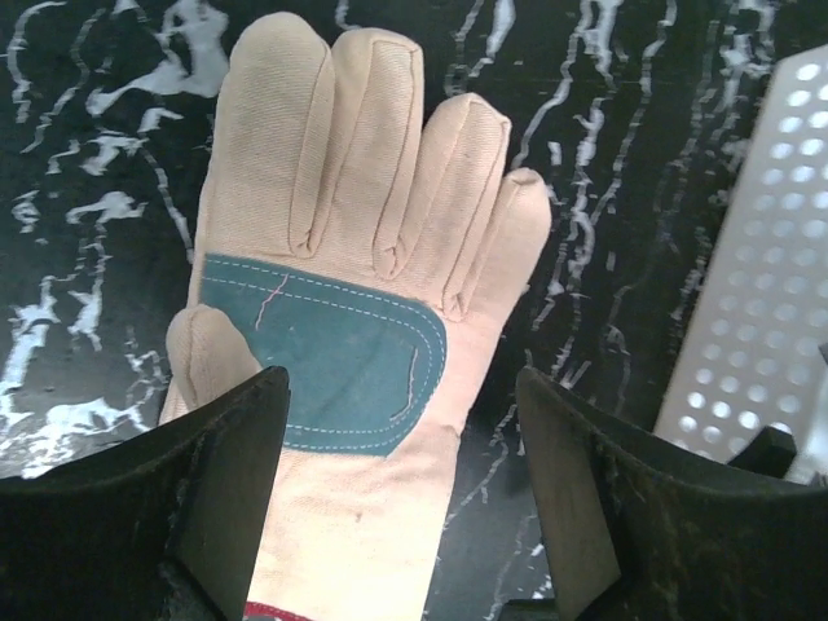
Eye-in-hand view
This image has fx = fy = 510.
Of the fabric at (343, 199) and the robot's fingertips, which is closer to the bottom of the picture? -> The robot's fingertips
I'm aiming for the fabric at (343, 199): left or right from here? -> Left
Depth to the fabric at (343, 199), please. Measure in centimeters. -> 17.8 cm
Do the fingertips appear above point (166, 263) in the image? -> No
